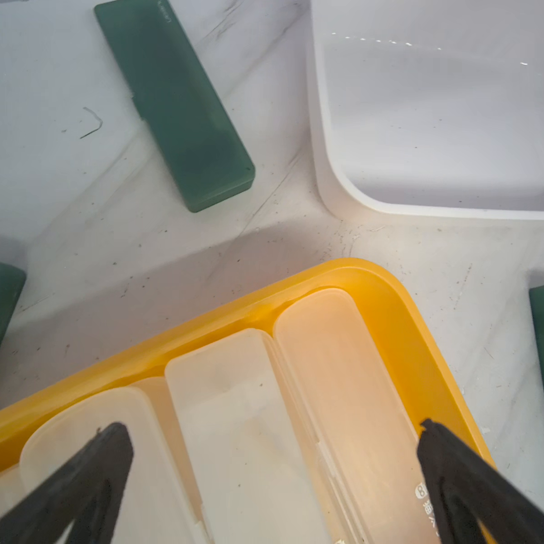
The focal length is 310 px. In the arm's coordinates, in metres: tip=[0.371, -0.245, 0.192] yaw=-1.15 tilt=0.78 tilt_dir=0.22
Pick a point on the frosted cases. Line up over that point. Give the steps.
Frosted cases: pixel (230, 424)
Spot straight below the gripper: (248, 400)
Error right in the picture ≈ -0.011 m
Error up in the picture ≈ -0.013 m
Picture right, in the arm's axes = (cos(yaw), sin(yaw)) = (cos(-1.15), sin(-1.15)) = (0.408, -0.913)
Picture up, in the arm's axes = (-sin(yaw), cos(yaw)) = (0.913, 0.408)
Move = error right · picture right + error up · picture up = -0.011 · (0.408, -0.913) + (-0.013) · (0.913, 0.408) = (-0.016, 0.005) m
Target = tip + move = (0.371, -0.245) + (-0.016, 0.005) = (0.355, -0.240) m
Length of the move = √((-0.016)² + 0.005²) = 0.017 m
Already lined up (within 0.02 m)? 0.017 < 0.02, so yes
